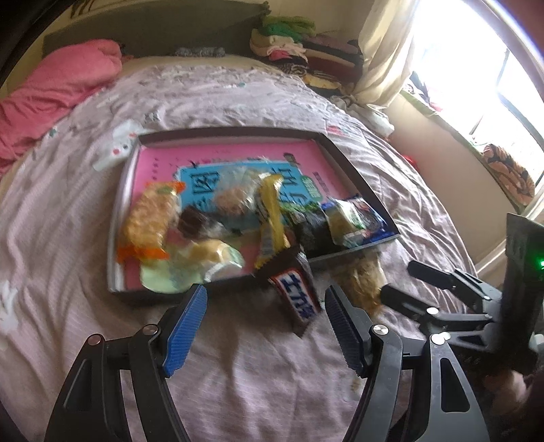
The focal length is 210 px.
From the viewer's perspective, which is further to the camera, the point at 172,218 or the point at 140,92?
the point at 140,92

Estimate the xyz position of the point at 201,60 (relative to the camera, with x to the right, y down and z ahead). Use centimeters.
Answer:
(-43.5, -112.6, 97.4)

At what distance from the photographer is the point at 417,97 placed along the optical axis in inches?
46.19

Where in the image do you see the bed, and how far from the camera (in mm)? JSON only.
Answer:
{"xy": [238, 374], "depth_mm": 131}

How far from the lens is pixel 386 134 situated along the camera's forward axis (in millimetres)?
1205

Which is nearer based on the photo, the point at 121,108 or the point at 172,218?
the point at 172,218

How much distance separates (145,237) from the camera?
15.1 cm

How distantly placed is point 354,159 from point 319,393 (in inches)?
15.08

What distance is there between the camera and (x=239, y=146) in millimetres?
299

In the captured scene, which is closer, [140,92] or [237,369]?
[237,369]

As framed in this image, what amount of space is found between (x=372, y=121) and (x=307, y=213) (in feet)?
4.532

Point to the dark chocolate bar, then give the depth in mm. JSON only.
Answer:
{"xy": [296, 296], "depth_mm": 148}

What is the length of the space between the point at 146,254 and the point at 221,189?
92mm

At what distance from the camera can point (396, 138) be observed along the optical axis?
140.4cm

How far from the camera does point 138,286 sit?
0.151 m

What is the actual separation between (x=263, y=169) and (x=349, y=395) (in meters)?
0.284

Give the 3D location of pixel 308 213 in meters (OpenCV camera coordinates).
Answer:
(0.043, -0.020, 0.216)

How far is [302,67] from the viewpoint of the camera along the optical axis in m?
1.226

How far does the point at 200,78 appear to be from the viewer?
0.549 meters

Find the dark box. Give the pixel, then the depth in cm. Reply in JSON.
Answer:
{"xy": [357, 177], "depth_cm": 28.1}
